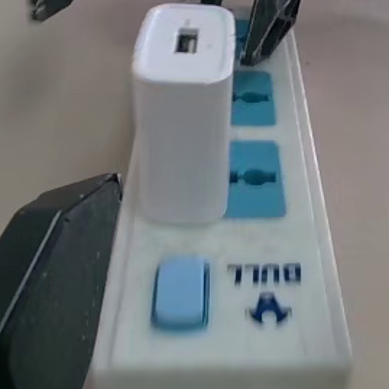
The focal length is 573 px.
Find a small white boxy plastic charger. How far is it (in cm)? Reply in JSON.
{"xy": [184, 112], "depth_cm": 13.3}
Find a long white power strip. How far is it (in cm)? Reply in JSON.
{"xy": [246, 279], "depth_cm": 14.2}
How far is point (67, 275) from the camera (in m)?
0.074
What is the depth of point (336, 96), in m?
0.267
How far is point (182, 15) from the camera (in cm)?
14.9
